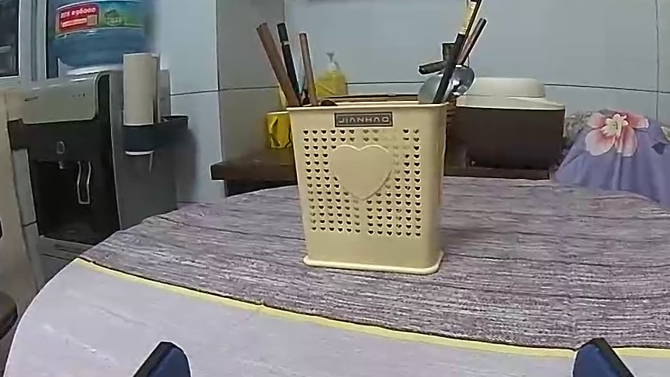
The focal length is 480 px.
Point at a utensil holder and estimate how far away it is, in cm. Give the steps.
Location: (369, 163)
Edge pixels: (298, 183), (441, 188)
Size in the image = √((441 - 298)² + (188 - 183)²) = 143 px
Physical size ≈ 13.3 cm
Depth = focal length · physical size / size in the image = 480 · 13.3 / 143 = 44.6 cm
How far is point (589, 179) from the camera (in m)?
0.901
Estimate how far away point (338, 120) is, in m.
0.419
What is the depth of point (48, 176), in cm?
102.6
